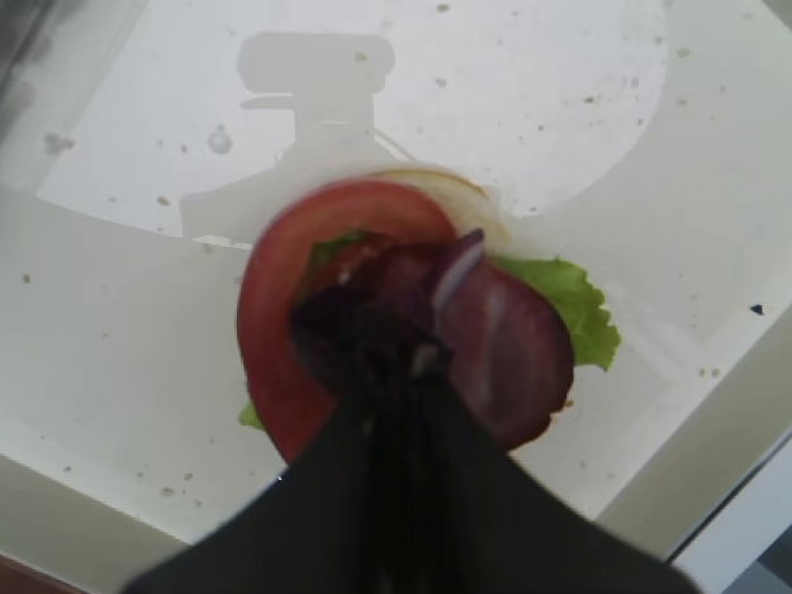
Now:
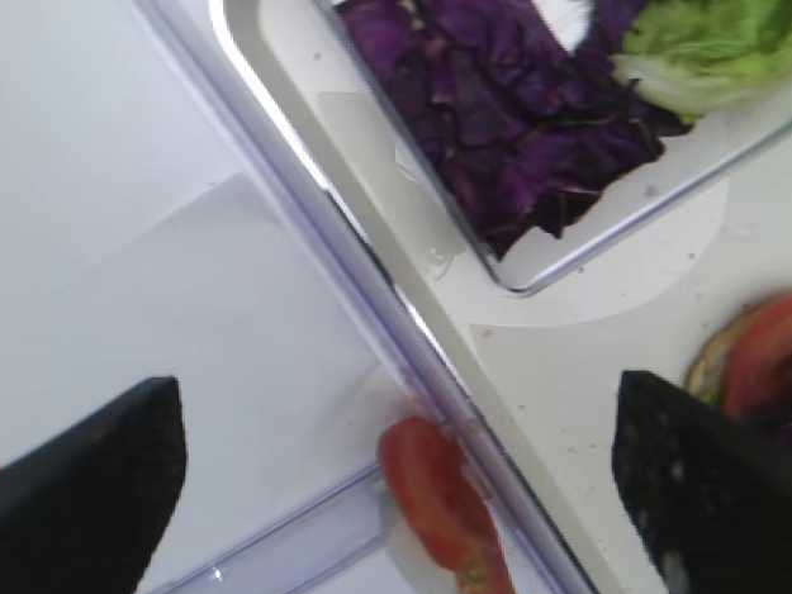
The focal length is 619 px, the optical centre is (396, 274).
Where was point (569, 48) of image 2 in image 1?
out of view
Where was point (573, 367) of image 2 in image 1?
[102, 398]
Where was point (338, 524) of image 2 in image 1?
out of view
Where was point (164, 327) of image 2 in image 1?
out of view
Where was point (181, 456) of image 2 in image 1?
on the gripper
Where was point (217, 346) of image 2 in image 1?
out of view
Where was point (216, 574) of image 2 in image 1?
out of view
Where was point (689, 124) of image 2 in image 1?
out of view
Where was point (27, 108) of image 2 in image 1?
out of view
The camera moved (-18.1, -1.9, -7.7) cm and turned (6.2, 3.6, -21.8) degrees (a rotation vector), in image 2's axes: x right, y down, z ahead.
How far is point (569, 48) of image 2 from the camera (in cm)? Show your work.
Same point in image 1: out of view, so can't triangulate
Estimated depth ≈ 21.8 cm
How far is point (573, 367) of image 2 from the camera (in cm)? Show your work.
Same point in image 1: (102, 398)
Lens distortion: small
Without the rotation = (102, 398) rotated by (-6.2, -3.6, 21.8) degrees = (8, 340)
Shift in x = 8 − 573 = -565 px
Pixels from centre = 8 − 396 = -388 px
Depth = (focal length × move right − pixels from centre × move ahead) ÷ shift = (619 × (-18.1) − (-388) × (-7.7)) ÷ (-565) = (-11203.9 − 2987.6) ÷ (-565) = -14191.5 ÷ (-565) = 25.1 cm
